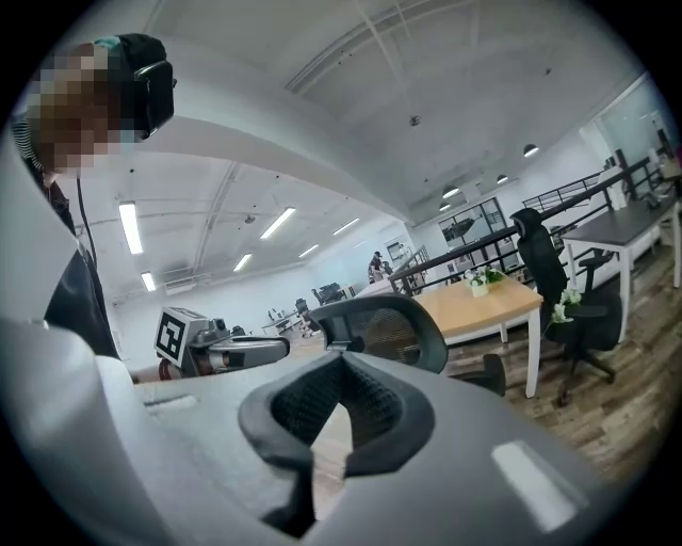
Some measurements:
Tell me how far into the scene the spot at pixel column 328, row 341 sits, measured from the camera. Answer in m. Use a full sentence.
The spot at pixel column 328, row 341 lies at roughly 0.45m from the camera.
Depth of the spot at pixel column 386, row 209 minus depth of the light wooden desk at column 482, row 304? Answer in m. Use a full sentence.
Subtracting the depth of the light wooden desk at column 482, row 304 from that of the spot at pixel column 386, row 209 gives 2.52m.
Guess how far the spot at pixel column 457, row 347 is from the lens. Answer in m. Use a full sentence.
The spot at pixel column 457, row 347 lies at roughly 1.50m from the camera.
Is the spot at pixel column 239, row 251 nearer to the camera than the spot at pixel column 259, row 161, or the other way round? Use a full sentence.
Of the spot at pixel column 259, row 161 and the spot at pixel column 239, row 251, the camera is closer to the spot at pixel column 259, row 161.
Given the spot at pixel column 280, row 271 and the spot at pixel column 245, row 205, return the one closer to the camera. Use a full sentence.
Of the spot at pixel column 245, row 205 and the spot at pixel column 280, row 271, the one nearer the lens is the spot at pixel column 245, row 205.
How far apart, point to point, are the spot at pixel column 245, row 205 and the light wooden desk at column 482, row 304? Answer in m. Use a full sentence.
The direct distance between the spot at pixel column 245, row 205 and the light wooden desk at column 482, row 304 works out to 4.36m.
Distance, the spot at pixel column 280, row 271 to the spot at pixel column 239, row 251? Answer in m. Use a full sentence.
The spot at pixel column 239, row 251 lies at a distance from the spot at pixel column 280, row 271 of about 2.02m.
what's the real distance the spot at pixel column 328, row 341 to the spot at pixel column 386, row 209
Answer in m. Use a full sentence.
In the real scene, the spot at pixel column 328, row 341 and the spot at pixel column 386, row 209 are separated by 3.40m, point to point.
